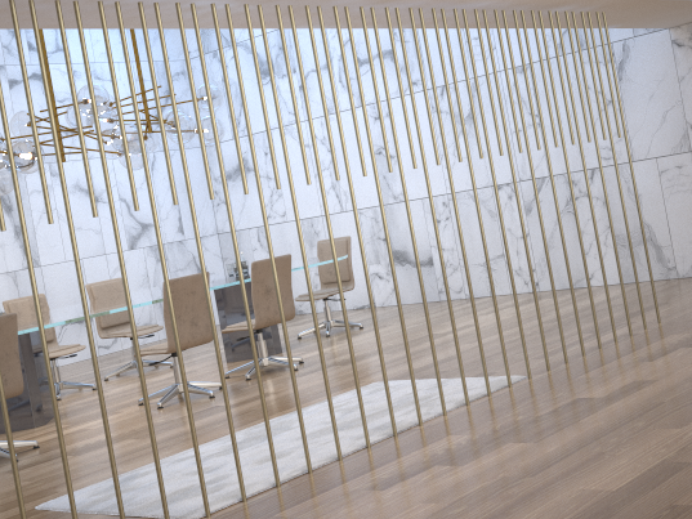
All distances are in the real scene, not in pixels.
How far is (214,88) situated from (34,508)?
18.4 ft

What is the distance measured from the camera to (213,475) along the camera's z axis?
6.15 m

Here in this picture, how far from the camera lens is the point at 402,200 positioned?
13902 mm

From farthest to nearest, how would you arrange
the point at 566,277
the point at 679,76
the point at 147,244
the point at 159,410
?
1. the point at 147,244
2. the point at 566,277
3. the point at 679,76
4. the point at 159,410

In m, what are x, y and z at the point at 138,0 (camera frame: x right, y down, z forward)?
(-1.02, -1.28, 5.56)

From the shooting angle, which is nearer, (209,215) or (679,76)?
(679,76)

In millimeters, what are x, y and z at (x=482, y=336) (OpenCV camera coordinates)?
(1175, 664, 9979)

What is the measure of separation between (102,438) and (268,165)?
25.0ft

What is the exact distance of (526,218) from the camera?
12836mm

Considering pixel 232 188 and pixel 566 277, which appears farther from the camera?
pixel 232 188

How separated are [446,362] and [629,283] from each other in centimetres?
394

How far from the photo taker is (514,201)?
12.9m

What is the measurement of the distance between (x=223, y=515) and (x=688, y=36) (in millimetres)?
7927

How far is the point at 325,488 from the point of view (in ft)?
18.2

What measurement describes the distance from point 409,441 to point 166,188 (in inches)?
385

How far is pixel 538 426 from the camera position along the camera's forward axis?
6098mm

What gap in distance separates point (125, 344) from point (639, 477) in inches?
419

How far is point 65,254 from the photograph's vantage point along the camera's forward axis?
1411 centimetres

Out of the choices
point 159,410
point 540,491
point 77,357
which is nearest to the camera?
point 540,491

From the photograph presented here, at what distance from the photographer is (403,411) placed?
7.06m

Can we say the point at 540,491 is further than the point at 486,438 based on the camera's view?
No

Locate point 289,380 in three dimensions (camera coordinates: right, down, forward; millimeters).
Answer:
(-465, 985, 9359)

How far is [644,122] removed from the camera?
1177 centimetres
